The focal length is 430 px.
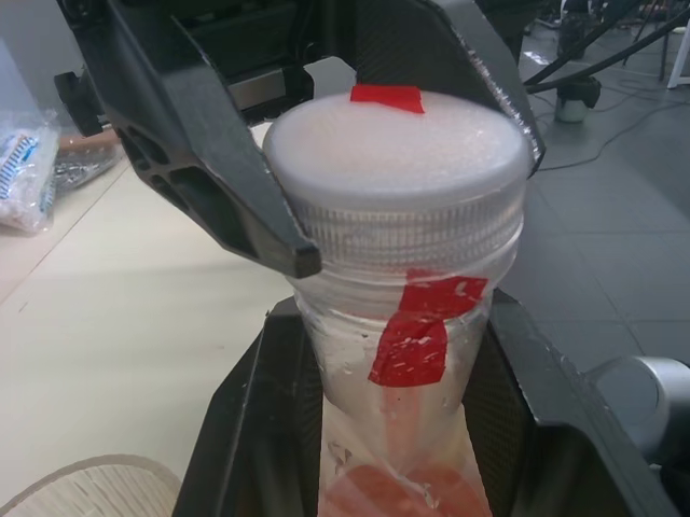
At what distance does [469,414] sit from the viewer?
74 millimetres

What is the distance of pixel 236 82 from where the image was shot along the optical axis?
102 mm

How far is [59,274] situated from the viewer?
36.7cm

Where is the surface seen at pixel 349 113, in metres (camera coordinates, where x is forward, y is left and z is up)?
(0.062, -0.001, 0.021)

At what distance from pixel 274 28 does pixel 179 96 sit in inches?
1.77

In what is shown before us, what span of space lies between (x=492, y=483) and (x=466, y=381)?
16 mm

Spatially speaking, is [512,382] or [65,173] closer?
[512,382]

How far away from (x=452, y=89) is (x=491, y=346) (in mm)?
43

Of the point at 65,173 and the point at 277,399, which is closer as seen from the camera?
the point at 277,399

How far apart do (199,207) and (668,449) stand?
0.38m

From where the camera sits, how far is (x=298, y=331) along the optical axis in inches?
2.59

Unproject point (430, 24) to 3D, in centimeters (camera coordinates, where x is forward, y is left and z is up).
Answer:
(6.9, -1.4, 3.9)

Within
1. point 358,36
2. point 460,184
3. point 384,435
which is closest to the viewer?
point 460,184

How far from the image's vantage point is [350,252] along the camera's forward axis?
0.174 feet

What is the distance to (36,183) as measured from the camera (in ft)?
1.39

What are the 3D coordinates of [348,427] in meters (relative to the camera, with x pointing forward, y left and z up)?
(0.074, -0.001, -0.030)

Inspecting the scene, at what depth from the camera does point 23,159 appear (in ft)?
1.38

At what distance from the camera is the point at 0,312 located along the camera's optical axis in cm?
33.1

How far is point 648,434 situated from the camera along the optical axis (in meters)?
0.31

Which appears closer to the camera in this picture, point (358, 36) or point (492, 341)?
point (492, 341)

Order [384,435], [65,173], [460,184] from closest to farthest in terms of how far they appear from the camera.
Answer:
[460,184] → [384,435] → [65,173]
